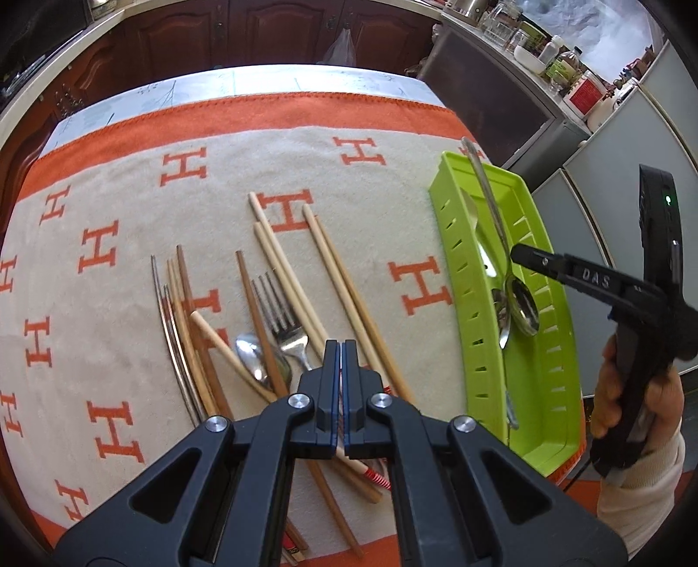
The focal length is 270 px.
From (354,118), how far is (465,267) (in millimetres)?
211

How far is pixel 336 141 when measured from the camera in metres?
0.253

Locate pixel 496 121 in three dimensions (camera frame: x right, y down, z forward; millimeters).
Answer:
(439, -433, 576)

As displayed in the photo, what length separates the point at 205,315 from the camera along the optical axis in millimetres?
163

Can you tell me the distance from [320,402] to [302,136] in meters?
0.248

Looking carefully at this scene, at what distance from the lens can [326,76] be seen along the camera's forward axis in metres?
0.318

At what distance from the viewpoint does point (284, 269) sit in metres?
0.184

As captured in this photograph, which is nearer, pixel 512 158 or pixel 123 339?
pixel 123 339

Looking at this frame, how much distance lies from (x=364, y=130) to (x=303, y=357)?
9.65 inches

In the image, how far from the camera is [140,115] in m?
0.216

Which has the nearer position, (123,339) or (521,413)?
(123,339)

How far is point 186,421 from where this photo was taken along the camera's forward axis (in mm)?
133

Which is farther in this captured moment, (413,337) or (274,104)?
(274,104)

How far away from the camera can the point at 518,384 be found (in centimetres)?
19.2

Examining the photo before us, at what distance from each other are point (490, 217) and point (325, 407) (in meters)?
0.274

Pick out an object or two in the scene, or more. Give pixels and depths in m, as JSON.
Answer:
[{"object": "beige orange-bordered woven blanket", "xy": [131, 210], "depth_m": 0.176}]

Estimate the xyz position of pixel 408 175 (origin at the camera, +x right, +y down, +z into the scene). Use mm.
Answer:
(69, -100, 256)

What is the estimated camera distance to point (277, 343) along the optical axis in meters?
0.167
